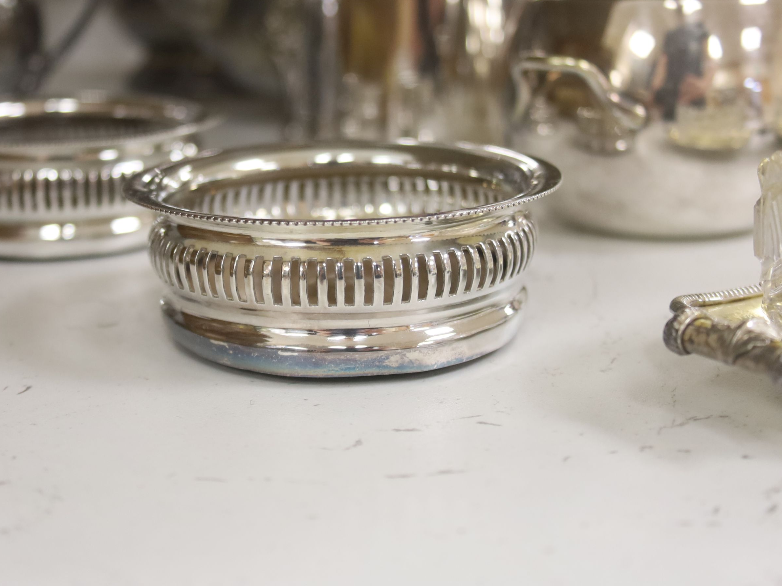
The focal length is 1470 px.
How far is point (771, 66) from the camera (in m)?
0.625
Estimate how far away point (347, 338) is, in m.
0.518
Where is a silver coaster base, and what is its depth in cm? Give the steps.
Pixel: (349, 342)
Opposite edges: (180, 345), (517, 330)
Span in the image = √((517 − 180)² + (345 − 330)²) = 337 px
Real span ≈ 12.0 cm
Distance from the camera = focal length × real span / span in the image = 1470 × 12.0 / 337 = 52.3 cm
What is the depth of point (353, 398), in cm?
51.8
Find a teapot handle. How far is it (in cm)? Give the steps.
Pixel: (593, 80)
Opposite edges: (522, 54), (647, 118)
Span in the image = √((647 − 522)² + (118 − 54)²) = 140 px
Real span ≈ 6.0 cm
Distance from the camera = focal length × real span / span in the image = 1470 × 6.0 / 140 = 63.0 cm
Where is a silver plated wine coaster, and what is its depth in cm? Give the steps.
Pixel: (343, 255)
Opposite edges: (154, 260), (532, 249)
Span in the image = √((532 − 154)² + (260 − 249)²) = 378 px
Real span ≈ 13.6 cm
Distance from the camera = focal length × real span / span in the image = 1470 × 13.6 / 378 = 52.9 cm
